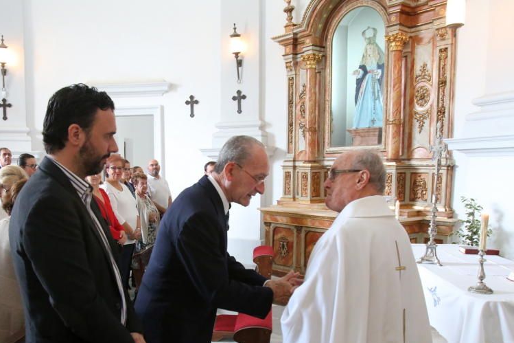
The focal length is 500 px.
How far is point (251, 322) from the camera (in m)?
2.19
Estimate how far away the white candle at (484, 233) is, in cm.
281.4
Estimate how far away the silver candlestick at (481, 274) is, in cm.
269.3
